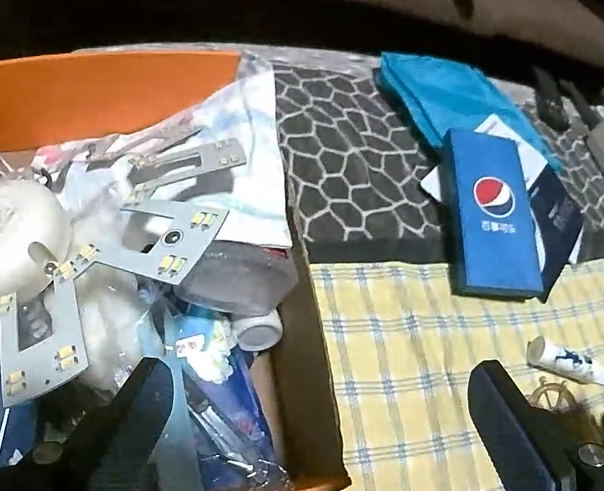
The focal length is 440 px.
Operator: Depth reading at the spot at (549, 354)?
Robot: Approx. 309 mm
Operator: Okay, the spot at (434, 314) versus the spot at (603, 95): which one's closer to the camera?
Robot: The spot at (434, 314)
Operator: Depth of the spot at (465, 461) from the viewer?
Robot: Approx. 264 mm
Operator: Where along the depth axis is the spot at (4, 430), counting from the camera?
Robot: Approx. 157 mm
Operator: camera to the spot at (4, 96) distance pls
Robot: Approx. 269 mm
